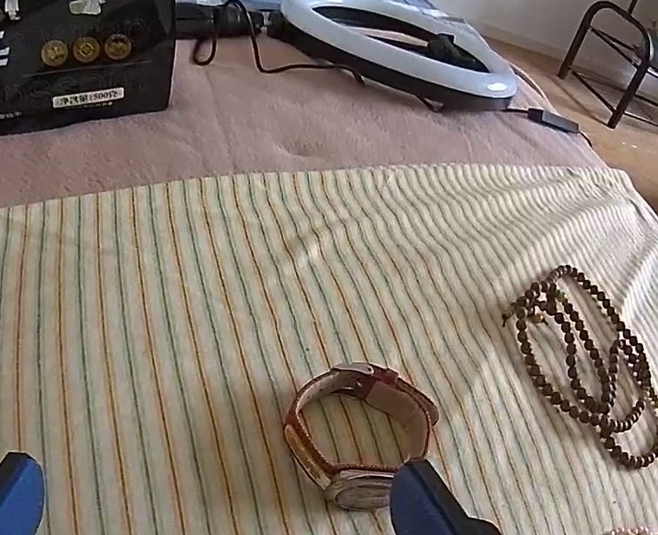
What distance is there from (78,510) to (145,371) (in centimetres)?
6.5

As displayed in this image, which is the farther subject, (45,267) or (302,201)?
(302,201)

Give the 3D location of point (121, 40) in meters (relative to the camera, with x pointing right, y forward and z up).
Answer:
(-0.120, 0.291, 0.143)

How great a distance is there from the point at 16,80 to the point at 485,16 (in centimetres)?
193.9

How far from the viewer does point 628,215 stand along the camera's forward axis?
437mm

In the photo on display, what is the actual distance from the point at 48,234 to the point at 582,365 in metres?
0.30

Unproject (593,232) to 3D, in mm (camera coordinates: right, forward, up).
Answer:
(213, 390, 32)

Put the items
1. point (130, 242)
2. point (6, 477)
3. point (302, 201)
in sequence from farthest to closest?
point (302, 201) → point (130, 242) → point (6, 477)

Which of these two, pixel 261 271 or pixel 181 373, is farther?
pixel 261 271

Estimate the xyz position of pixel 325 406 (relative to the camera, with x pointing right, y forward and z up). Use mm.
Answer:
(0, 218, -57)

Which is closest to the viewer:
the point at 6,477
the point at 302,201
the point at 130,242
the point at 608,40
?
the point at 6,477

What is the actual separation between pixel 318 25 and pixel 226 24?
3.21 inches

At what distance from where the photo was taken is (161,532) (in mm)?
162

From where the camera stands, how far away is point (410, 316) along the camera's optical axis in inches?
10.55

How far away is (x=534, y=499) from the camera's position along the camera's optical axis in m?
0.22

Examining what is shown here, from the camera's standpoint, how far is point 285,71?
1.410 ft

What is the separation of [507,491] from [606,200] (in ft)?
1.04

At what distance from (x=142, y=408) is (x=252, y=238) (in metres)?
0.11

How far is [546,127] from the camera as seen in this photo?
1.709ft

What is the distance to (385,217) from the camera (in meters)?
0.32

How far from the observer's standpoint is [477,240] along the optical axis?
32.6 centimetres

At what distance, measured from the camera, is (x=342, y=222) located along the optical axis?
300 mm

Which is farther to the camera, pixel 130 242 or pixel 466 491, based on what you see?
pixel 130 242
